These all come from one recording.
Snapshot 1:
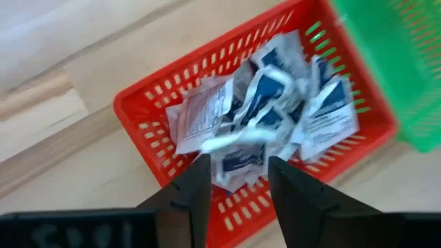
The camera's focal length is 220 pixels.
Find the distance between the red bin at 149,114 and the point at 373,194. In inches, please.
My estimate is 8.4 inches.

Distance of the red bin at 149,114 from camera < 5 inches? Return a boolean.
false

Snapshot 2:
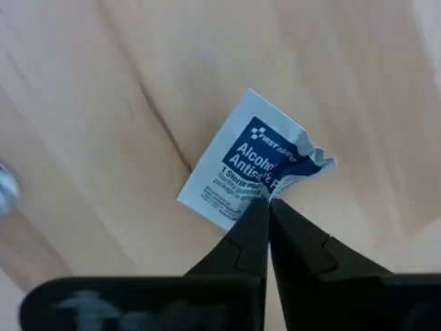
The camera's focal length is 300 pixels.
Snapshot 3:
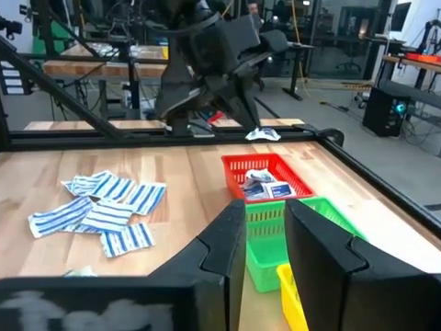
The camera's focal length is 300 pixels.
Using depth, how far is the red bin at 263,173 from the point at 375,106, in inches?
I get 133.7 inches.

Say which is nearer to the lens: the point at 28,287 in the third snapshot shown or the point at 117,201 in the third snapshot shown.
The point at 28,287 in the third snapshot shown is in front.

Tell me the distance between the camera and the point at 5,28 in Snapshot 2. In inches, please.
That's 3.9 inches.

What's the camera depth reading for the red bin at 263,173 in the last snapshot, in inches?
Maybe 20.3 inches.

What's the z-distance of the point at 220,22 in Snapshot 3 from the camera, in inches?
It's about 13.0 inches away.

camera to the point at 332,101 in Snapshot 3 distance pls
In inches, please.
That's 176.0 inches.

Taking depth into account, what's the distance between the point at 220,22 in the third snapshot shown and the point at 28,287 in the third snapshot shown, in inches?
Around 13.5 inches.

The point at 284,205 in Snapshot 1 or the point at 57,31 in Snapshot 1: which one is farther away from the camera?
Probably the point at 57,31 in Snapshot 1.

